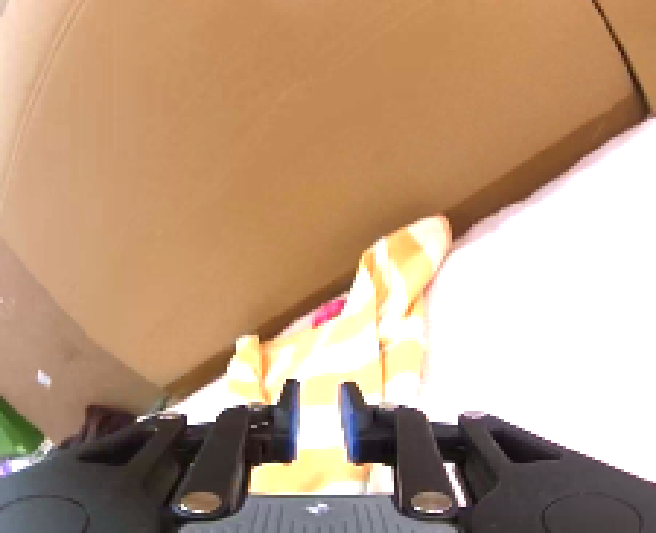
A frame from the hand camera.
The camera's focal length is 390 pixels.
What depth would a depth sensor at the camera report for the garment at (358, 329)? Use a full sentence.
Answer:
The depth of the garment at (358, 329) is 29.2 cm.
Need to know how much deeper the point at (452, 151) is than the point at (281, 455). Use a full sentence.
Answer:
With the point at (281, 455) set to zero depth, the point at (452, 151) sits at 18.6 cm.
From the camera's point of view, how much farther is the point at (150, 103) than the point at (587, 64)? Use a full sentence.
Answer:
The front-to-back separation from the point at (587, 64) back to the point at (150, 103) is 7.5 cm.
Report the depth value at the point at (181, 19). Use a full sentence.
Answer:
The camera depth at the point at (181, 19) is 24.6 cm.
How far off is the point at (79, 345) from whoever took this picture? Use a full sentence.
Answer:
In camera coordinates, the point at (79, 345) has a depth of 55.6 cm.
